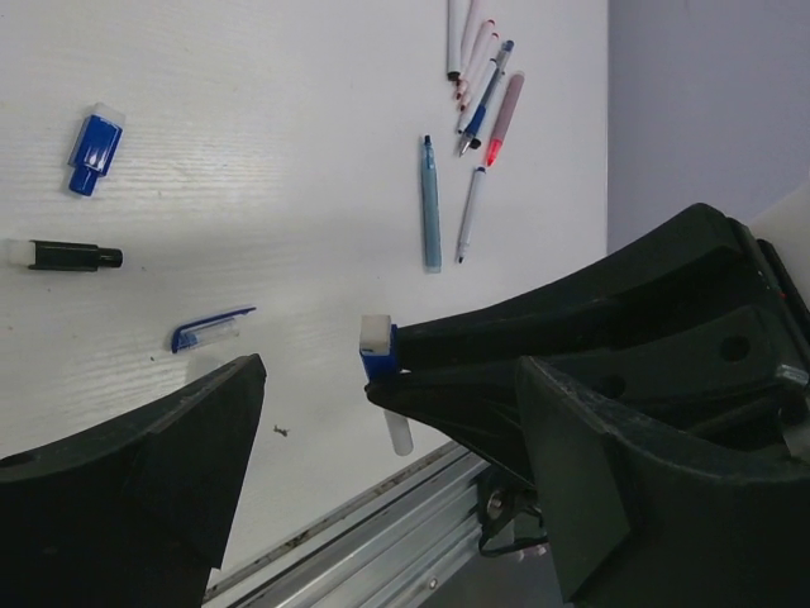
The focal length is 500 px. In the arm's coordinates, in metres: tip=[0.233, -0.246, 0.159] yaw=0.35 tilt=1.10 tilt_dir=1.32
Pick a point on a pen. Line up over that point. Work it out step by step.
Pen: pixel (428, 161)
Where the gripper would land: (178, 331)
Offset right in the picture ~ 0.188 m
Offset up in the picture ~ 0.115 m
Picture right, in the arm's axes = (cos(yaw), sin(yaw)) = (cos(0.35), sin(0.35)) = (0.939, 0.343)
Picture up, in the arm's axes = (-sin(yaw), cos(yaw)) = (-0.343, 0.939)
Move = offset right * picture right + offset up * picture up = 0.188 * (0.939, 0.343) + 0.115 * (-0.343, 0.939) = (0.137, 0.172) m
New position = tip + move = (0.233, -0.246) + (0.137, 0.172) = (0.370, -0.074) m
Distance to move = sqrt(0.137**2 + 0.172**2) = 0.220 m
Lined up to begin with (within 0.02 m)? 0.220 >= 0.02, so no
